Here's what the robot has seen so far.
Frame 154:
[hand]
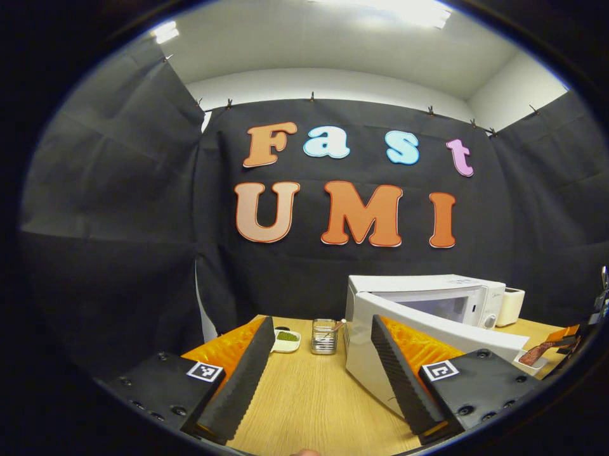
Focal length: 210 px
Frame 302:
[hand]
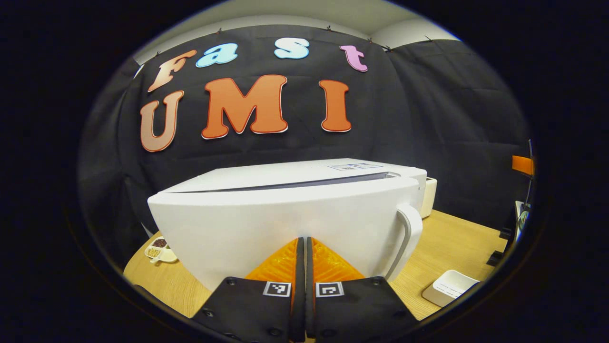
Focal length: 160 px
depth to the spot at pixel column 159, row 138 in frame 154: 62.7 cm
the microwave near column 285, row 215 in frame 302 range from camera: 12.7 cm
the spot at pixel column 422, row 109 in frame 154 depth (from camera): 98.0 cm
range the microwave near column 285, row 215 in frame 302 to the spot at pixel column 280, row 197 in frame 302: 1.8 cm
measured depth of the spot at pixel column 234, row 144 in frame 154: 95.3 cm
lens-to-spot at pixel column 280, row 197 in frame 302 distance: 12.6 cm
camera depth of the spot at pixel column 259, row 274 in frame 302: 7.9 cm
